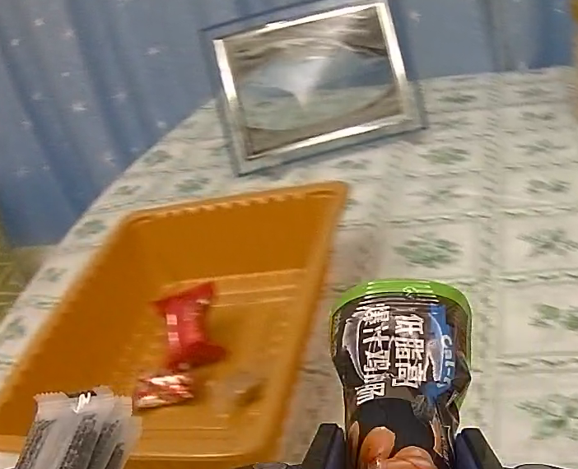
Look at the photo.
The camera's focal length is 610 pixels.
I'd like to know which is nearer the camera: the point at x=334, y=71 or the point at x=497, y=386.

The point at x=497, y=386 is nearer the lens.

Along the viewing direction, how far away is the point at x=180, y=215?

The depth is 52.3 cm.

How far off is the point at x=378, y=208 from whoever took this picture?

The camera is 55.4 cm from the point at x=378, y=208.

